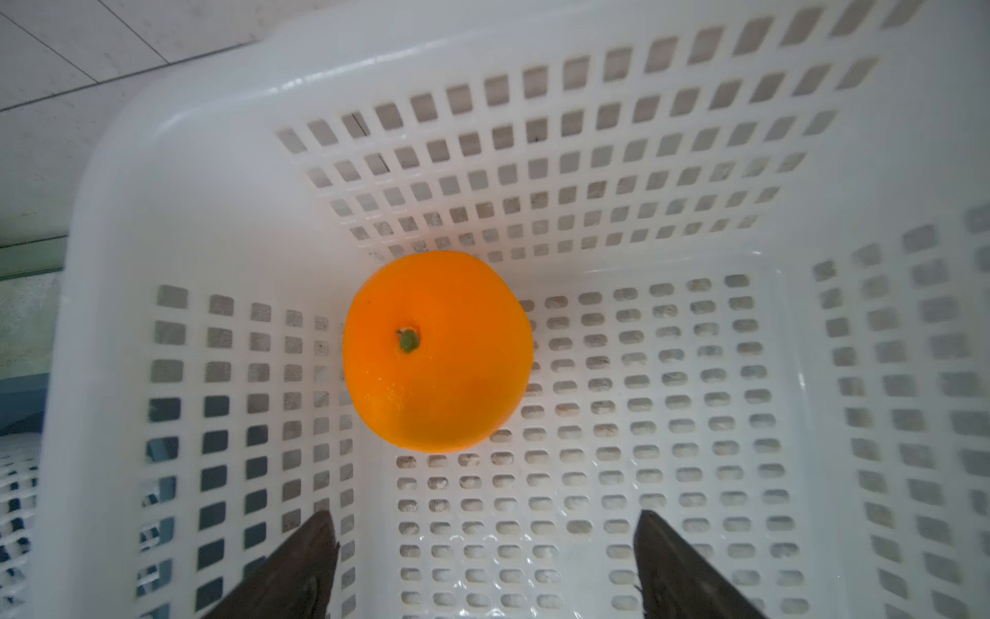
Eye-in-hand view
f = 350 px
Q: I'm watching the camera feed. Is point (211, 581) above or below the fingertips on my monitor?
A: Point (211, 581) appears below the fingertips in the 2D image.
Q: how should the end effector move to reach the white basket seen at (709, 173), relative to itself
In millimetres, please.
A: 82 mm right, 78 mm up and 73 mm forward in the hand's frame.
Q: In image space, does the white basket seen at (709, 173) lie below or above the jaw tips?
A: In the photo, the white basket seen at (709, 173) is above the jaw tips.
